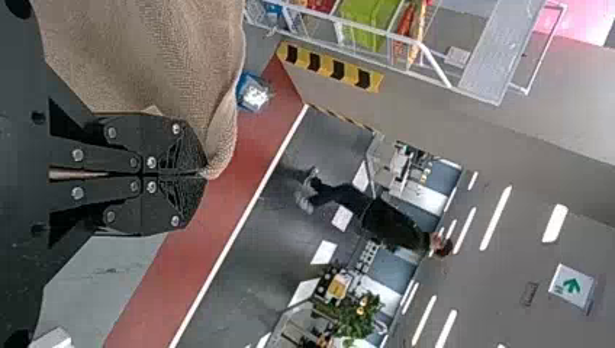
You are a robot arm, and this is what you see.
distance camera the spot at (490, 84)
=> 143 centimeters
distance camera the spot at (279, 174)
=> 327 centimeters
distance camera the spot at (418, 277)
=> 1088 centimeters
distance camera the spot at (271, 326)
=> 568 centimeters
